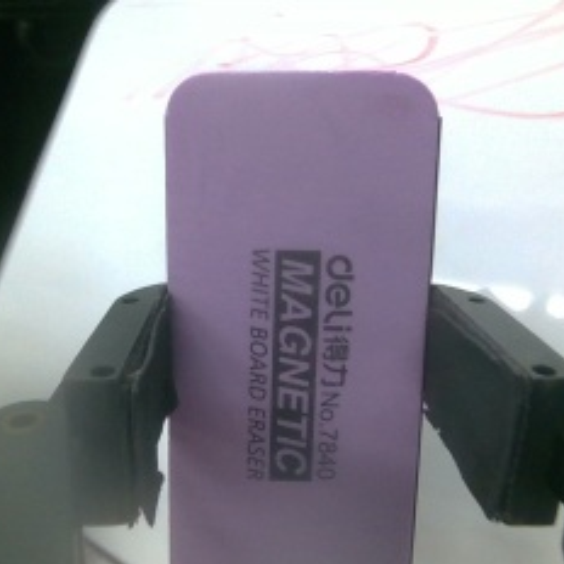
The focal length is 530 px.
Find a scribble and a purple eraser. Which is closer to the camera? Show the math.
Scribble: at (545, 64), depth ≈ 18.0 cm
Purple eraser: at (305, 149), depth ≈ 8.6 cm
Compare the depths: 8.6 < 18.0
Closer to the camera: purple eraser
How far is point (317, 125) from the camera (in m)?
0.085
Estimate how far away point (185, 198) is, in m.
0.089
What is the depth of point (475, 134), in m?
0.186
